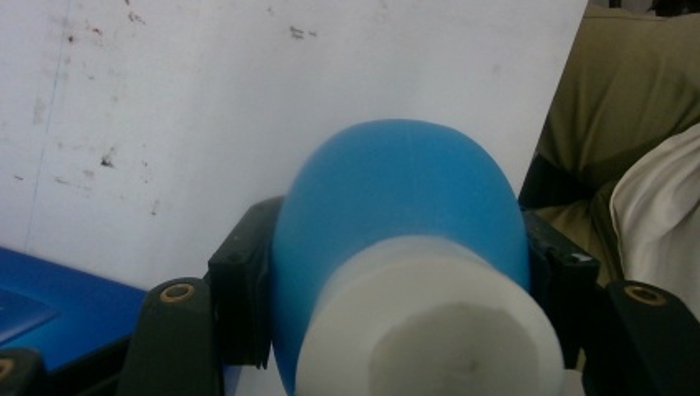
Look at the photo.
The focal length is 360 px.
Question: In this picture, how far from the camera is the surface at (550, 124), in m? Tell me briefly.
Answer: I'd estimate 0.379 meters.

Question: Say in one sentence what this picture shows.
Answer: A black gripper is holding a blue container with a white end above a marked white surface.

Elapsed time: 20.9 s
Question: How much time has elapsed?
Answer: 20.9 seconds

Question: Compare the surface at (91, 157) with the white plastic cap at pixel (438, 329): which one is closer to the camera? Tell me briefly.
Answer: I'd say the white plastic cap at pixel (438, 329).

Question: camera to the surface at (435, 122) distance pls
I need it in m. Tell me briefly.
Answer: The depth is 0.223 meters.

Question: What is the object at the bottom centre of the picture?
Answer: It is a rounded blue container with a white, cap-like end.

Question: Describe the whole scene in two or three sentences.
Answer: A black two-fingered gripper holds a blue container with a white, cap-like end facing the camera. Behind it is a white surface with dark marks and smudges, and part of a bright blue object shows at the lower left. Khaki-coloured fabric and a pale cloth are visible on the right.

